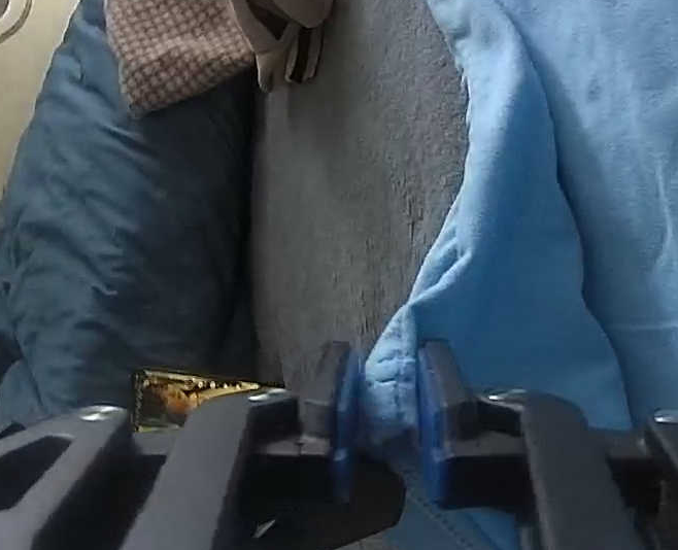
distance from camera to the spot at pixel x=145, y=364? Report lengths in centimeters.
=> 77.5 centimeters.
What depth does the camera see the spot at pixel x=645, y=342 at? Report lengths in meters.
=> About 0.195 meters.
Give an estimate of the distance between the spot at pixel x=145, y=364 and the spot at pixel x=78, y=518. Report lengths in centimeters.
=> Around 72.3 centimeters, point to point.
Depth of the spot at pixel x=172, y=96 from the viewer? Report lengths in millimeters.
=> About 796 millimeters.
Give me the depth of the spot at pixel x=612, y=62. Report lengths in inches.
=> Approximately 8.5 inches.
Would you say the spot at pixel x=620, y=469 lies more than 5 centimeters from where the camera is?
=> yes
